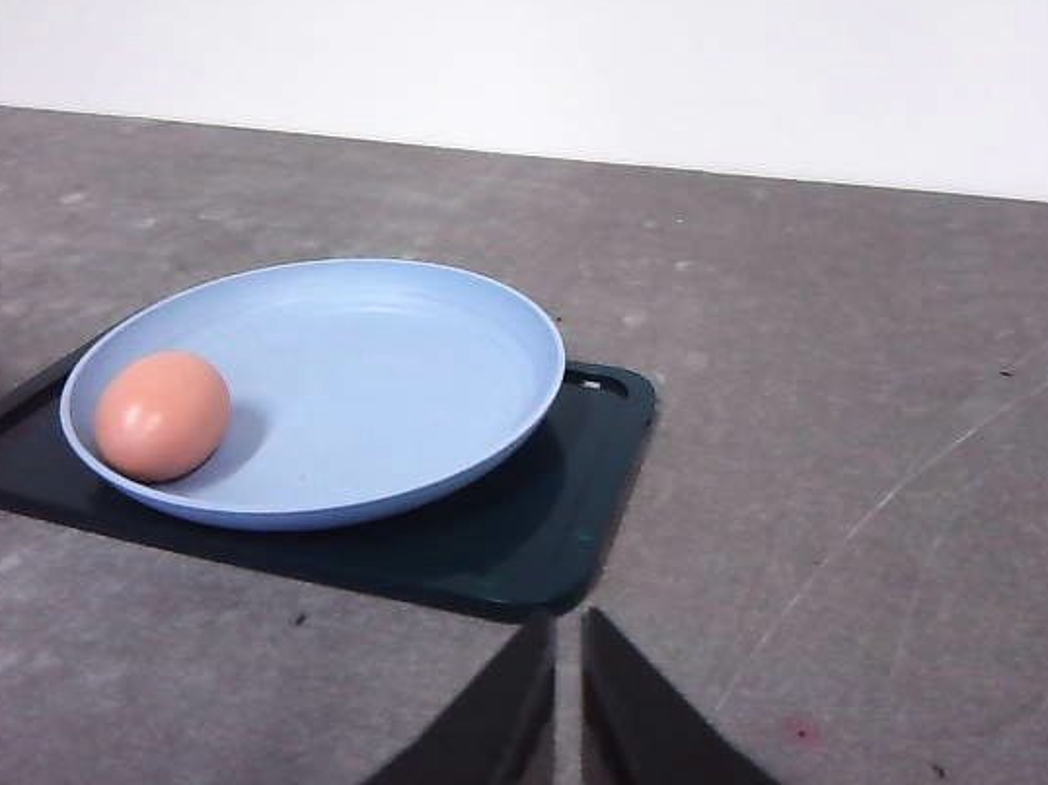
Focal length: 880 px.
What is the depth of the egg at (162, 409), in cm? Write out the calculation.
Physical size ≈ 5.1 cm
Edge pixels: (162, 351), (162, 480)
Size in pixels = 480 − 351 = 129 px
Distance = focal length × physical size / size in pixels = 880 × 5.1 / 129 = 34.8 cm
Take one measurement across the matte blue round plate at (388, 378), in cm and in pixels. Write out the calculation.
Physical size ≈ 19.1 cm
Edge pixels: (63, 428), (564, 361)
Size in pixels = √((564 − 63)² + (428 − 361)²) = 505 px
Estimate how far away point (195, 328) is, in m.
0.41
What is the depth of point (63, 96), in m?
0.81
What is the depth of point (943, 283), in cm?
53.1
